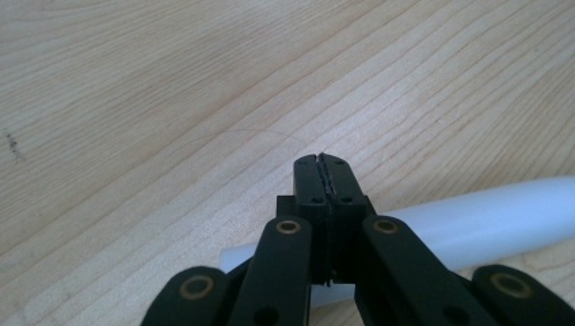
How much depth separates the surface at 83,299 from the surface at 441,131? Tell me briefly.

The difference in camera distance, the surface at 441,131 minus the surface at 83,299, is 1.0 in.

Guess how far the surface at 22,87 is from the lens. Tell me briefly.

The camera is separated from the surface at 22,87 by 5.3 in.

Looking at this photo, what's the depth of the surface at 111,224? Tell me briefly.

The range from the camera to the surface at 111,224 is 4.6 in.

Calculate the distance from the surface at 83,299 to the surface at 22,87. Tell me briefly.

The distance from the surface at 83,299 to the surface at 22,87 is 3.9 in.

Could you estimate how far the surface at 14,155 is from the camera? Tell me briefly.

From where the picture was taken, the surface at 14,155 is about 4.9 in away.

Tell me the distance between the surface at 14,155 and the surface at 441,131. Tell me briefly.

Measured point to point, the surface at 14,155 and the surface at 441,131 are 7.3 in apart.

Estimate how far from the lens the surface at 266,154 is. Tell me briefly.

The surface at 266,154 is at a depth of 5.0 in.

